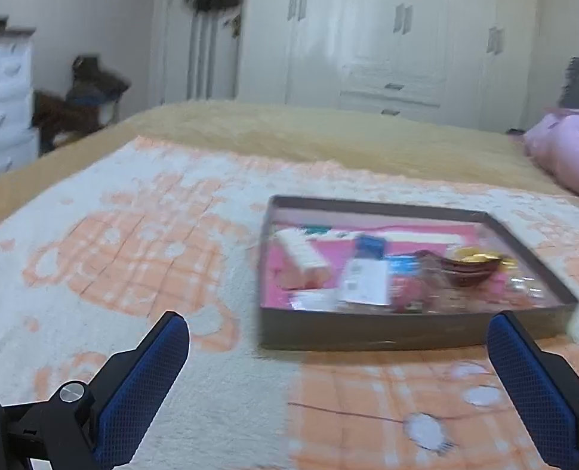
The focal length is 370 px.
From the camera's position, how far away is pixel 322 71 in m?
2.532

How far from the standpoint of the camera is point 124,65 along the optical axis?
8.481ft

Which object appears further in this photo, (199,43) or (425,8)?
(199,43)

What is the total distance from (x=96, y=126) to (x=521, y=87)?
10.012ft

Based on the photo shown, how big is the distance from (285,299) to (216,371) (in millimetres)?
105

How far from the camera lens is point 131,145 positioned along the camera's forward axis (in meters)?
0.729

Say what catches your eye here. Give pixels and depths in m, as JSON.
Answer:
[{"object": "orange blanket", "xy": [366, 461], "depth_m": 0.177}]

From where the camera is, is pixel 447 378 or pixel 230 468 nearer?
pixel 230 468

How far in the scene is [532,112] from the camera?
94.47 inches

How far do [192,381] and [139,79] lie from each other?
3.339m

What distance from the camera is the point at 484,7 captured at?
7.128 feet

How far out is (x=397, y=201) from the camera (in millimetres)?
556

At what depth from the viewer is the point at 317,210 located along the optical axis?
18.03 inches

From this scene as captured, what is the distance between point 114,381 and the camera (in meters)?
0.075

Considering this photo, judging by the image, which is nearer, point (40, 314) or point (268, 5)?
point (40, 314)

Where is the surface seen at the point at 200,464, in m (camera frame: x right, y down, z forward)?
(-0.052, 0.125, 0.169)

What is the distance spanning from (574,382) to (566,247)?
1.727 feet

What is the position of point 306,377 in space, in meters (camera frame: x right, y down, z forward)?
(0.010, 0.098, 0.239)
